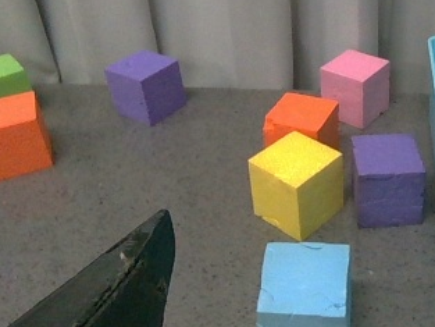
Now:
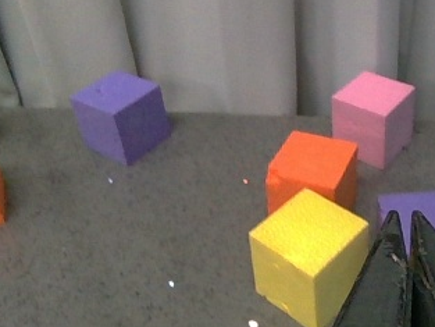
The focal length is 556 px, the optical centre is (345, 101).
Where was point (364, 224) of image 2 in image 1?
[339, 154]
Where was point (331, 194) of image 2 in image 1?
[314, 135]
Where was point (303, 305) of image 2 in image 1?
[290, 218]
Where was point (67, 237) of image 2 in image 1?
[103, 176]
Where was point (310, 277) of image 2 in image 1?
[294, 188]
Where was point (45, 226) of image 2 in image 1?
[85, 168]
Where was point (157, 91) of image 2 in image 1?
[176, 65]
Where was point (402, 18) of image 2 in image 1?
[381, 6]
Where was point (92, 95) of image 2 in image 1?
[122, 67]
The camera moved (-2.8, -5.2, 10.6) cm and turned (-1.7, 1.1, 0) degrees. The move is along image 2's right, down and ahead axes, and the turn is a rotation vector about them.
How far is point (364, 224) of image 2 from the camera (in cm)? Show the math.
Same point in image 1: (339, 154)
Lens distortion: small
Corrected for the turn = (339, 154) rotated by (1.7, -1.1, 0) degrees = (328, 137)
Shift in y = 137 - 224 = -87 px
Pixels from centre = 137 - 101 = 36 px
Depth = (focal length * move down - pixels from centre * move ahead) / shift = (556 * (-5.2) - 36 * 10.6) / (-87) = (-2891.2 - 381.6) / (-87) = -3272.8 / (-87) = 37.6 cm
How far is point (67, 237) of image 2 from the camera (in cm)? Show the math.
Same point in image 1: (103, 176)
Lens distortion: small
Corrected for the turn = (103, 176) rotated by (1.7, -1.1, 0) degrees = (91, 160)
Shift in y = 160 - 237 = -77 px
Pixels from centre = 160 - 101 = 59 px
Depth = (focal length * move down - pixels from centre * move ahead) / shift = (556 * (-5.2) - 59 * 10.6) / (-77) = (-2891.2 - 625.4) / (-77) = -3516.6 / (-77) = 45.7 cm
